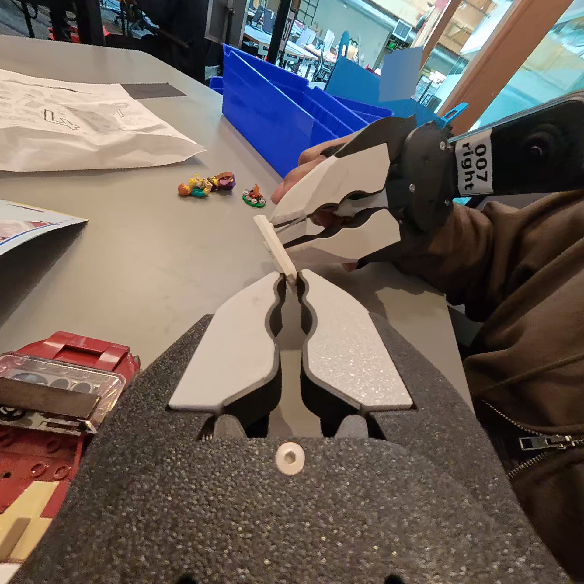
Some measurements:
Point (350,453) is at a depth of 5.0 centimeters.
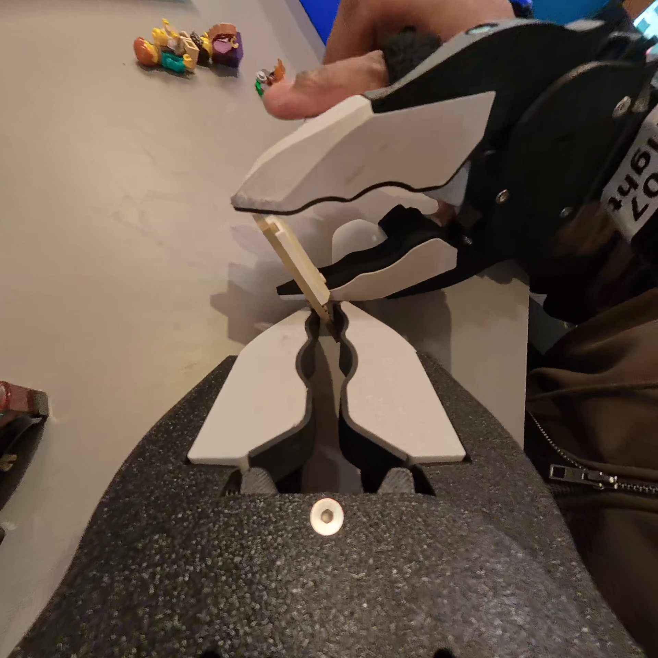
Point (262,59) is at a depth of 23.5 centimeters.
